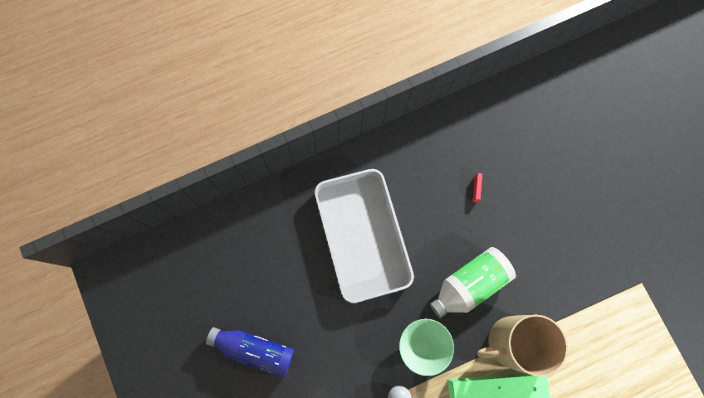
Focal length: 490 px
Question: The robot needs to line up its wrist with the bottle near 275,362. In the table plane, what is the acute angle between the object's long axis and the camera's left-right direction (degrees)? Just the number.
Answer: 19

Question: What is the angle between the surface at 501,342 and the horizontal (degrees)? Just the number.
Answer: 90

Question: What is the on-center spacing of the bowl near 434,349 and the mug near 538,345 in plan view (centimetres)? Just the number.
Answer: 16.5

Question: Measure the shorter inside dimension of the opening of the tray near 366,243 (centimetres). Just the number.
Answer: 12.4

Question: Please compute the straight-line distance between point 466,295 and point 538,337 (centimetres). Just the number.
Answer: 16.6

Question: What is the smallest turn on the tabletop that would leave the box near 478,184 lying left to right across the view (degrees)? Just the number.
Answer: 82

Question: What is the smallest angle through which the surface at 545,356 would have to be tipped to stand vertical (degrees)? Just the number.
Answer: 1

